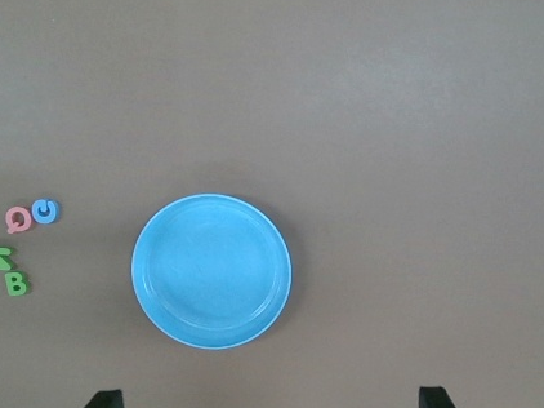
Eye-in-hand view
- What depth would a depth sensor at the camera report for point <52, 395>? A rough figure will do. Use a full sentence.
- The distance between the lens and point <52, 395> is 689 mm.
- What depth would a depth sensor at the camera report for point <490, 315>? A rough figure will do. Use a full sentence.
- The distance between the lens and point <490, 315> is 624 mm.
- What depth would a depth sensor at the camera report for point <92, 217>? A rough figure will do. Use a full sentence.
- The distance between the lens and point <92, 217> is 652 mm.
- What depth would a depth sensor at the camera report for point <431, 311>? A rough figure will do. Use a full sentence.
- The distance between the lens and point <431, 311> is 630 mm.
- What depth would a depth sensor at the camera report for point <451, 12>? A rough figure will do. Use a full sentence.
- The distance between the lens and point <451, 12> is 585 mm.
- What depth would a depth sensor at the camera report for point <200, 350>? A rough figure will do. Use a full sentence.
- The distance between the lens and point <200, 350> is 662 mm.
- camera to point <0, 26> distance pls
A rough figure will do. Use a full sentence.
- Point <0, 26> appears at a camera distance of 633 mm.
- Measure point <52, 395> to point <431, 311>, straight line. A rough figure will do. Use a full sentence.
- As the crow flies, point <52, 395> to point <431, 311> is 522 mm.
